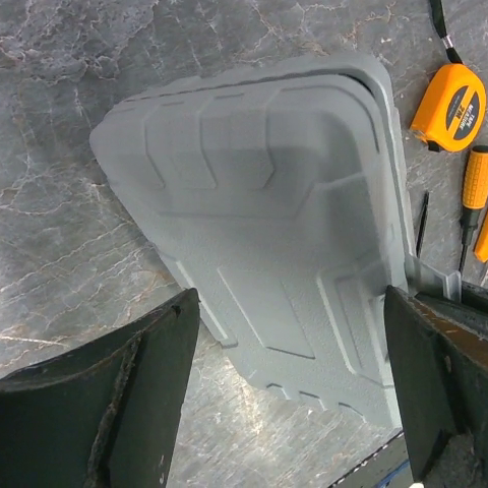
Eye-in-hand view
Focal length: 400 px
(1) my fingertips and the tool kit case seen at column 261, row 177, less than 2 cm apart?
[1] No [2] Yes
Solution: [1]
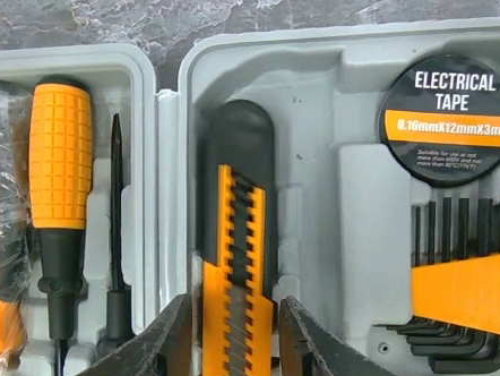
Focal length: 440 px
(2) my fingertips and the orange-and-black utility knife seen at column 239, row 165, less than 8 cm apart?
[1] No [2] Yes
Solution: [2]
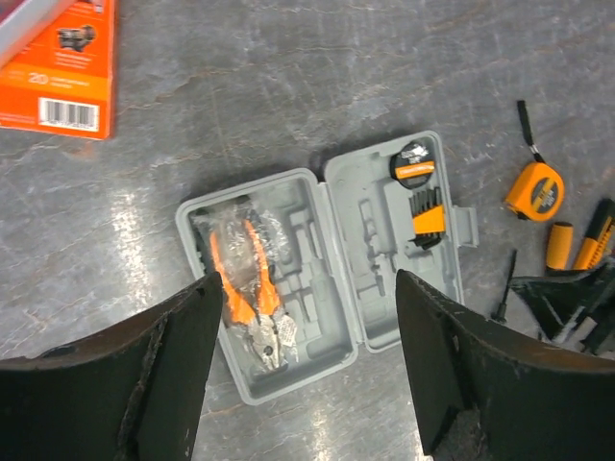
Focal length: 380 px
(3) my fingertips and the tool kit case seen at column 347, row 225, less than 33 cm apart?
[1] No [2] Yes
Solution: [2]
